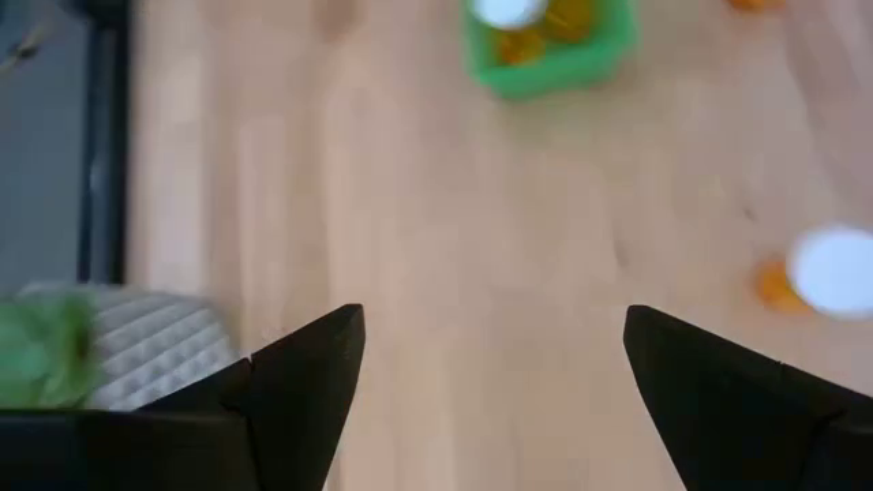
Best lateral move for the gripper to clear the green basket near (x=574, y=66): left.
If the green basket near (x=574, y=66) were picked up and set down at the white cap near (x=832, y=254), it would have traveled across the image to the right.
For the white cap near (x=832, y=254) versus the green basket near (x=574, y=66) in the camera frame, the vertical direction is down.
